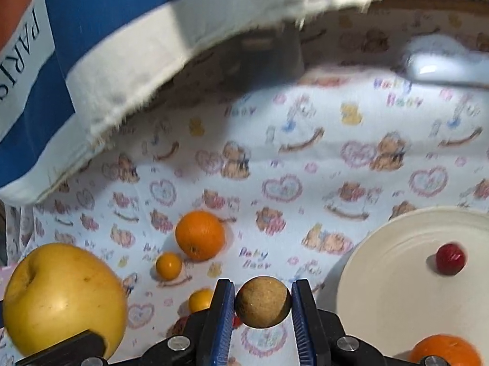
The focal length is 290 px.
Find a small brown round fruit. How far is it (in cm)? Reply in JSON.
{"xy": [263, 300], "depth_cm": 11.4}
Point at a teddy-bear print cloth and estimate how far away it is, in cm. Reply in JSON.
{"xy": [303, 165], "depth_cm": 24.2}
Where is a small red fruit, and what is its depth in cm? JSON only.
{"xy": [451, 257], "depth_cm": 20.0}
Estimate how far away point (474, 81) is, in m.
0.160
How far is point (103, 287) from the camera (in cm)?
14.3
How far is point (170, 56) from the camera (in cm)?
16.1
